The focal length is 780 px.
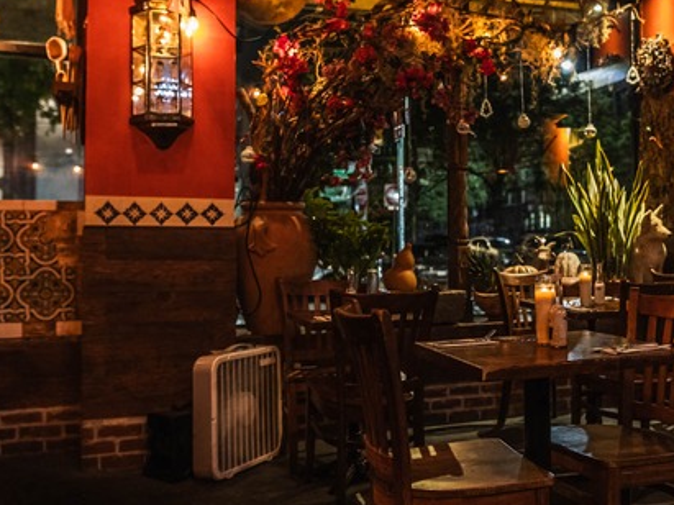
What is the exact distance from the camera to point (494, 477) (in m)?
2.28

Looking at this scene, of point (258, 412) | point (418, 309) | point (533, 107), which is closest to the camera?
point (418, 309)

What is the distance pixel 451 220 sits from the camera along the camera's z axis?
19.3 feet

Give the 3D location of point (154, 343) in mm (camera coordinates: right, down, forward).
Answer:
(-1019, 513, 4615)

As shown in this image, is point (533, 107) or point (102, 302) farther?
point (533, 107)

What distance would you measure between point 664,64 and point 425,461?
175 inches

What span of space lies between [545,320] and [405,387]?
949 millimetres

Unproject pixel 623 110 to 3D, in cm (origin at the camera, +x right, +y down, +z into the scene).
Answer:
(263, -130, 688)

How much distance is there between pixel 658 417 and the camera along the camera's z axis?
2.88 m

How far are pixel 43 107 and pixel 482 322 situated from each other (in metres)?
4.29

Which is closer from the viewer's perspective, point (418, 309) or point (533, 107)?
point (418, 309)

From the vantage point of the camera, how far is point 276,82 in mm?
5052

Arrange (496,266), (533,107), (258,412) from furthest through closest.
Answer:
(533,107), (496,266), (258,412)

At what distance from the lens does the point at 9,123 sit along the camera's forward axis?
698 cm

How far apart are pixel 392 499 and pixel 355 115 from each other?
121 inches

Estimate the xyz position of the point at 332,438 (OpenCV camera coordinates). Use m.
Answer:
(-0.02, 0.93, 3.98)

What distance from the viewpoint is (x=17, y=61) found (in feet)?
22.6

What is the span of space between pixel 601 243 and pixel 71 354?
3711mm

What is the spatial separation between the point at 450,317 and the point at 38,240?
2633 millimetres

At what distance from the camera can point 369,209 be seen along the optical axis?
6.31m

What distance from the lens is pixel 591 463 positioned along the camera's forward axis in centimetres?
255

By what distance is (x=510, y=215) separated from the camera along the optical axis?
7.00 metres
